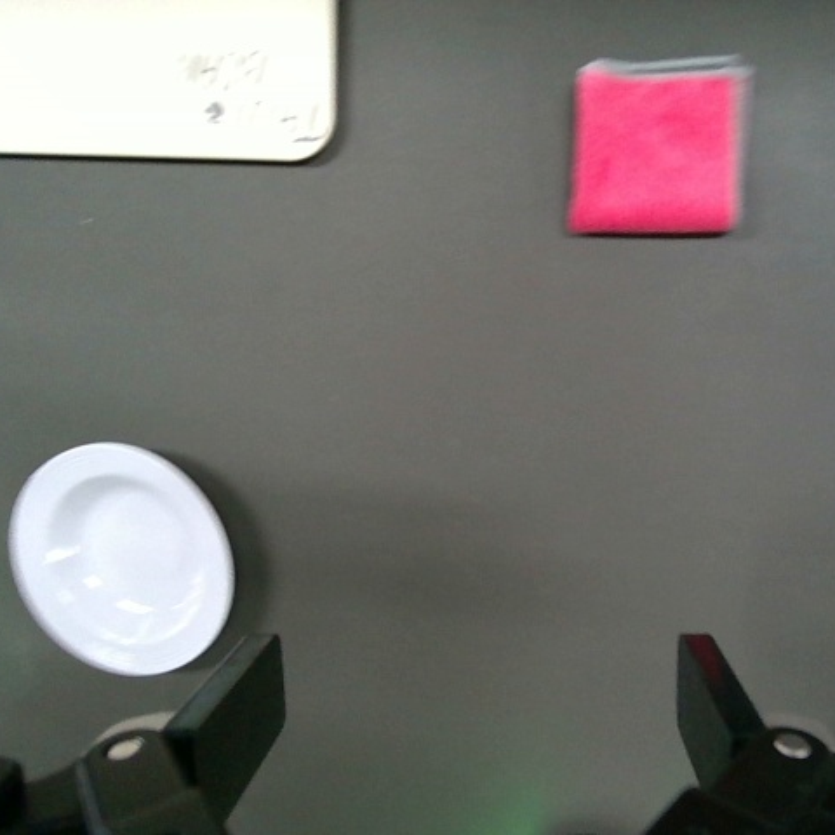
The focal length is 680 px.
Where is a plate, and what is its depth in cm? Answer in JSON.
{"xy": [117, 543], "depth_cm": 63.5}
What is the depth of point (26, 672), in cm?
69.4
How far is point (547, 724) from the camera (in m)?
0.60
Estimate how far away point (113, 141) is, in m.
0.57
